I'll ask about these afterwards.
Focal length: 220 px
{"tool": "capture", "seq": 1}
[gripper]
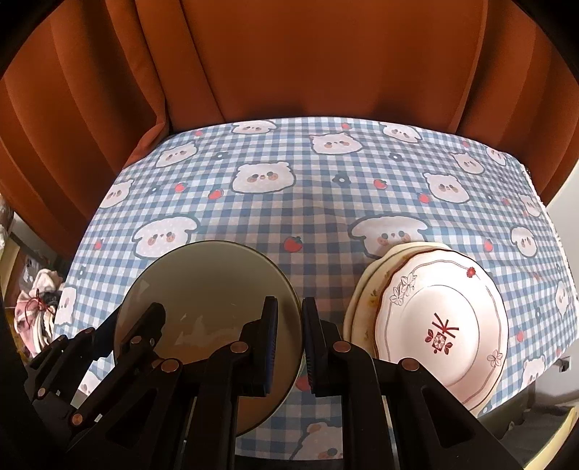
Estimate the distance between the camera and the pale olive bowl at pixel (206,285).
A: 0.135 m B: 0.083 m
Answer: A: 0.135 m
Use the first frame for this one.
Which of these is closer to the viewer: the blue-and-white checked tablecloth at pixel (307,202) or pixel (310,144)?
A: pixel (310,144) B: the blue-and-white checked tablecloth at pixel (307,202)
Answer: B: the blue-and-white checked tablecloth at pixel (307,202)
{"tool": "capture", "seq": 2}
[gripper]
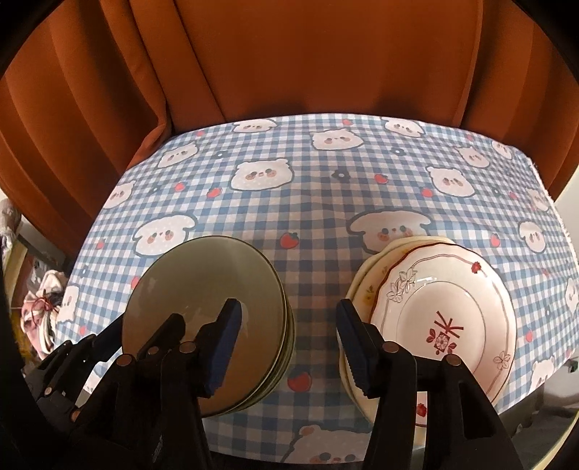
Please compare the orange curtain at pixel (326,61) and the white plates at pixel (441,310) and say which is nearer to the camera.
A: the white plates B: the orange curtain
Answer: A: the white plates
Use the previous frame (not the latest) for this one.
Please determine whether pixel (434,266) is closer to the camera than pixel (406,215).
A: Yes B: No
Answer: A: Yes
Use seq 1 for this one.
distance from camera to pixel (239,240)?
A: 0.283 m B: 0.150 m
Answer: A: 0.283 m
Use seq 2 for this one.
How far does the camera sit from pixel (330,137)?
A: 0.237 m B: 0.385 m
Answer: B: 0.385 m
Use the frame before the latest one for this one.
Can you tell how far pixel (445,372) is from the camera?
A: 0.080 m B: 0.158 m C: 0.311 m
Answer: B: 0.158 m
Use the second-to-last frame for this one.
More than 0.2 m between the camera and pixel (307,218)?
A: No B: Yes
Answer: B: Yes
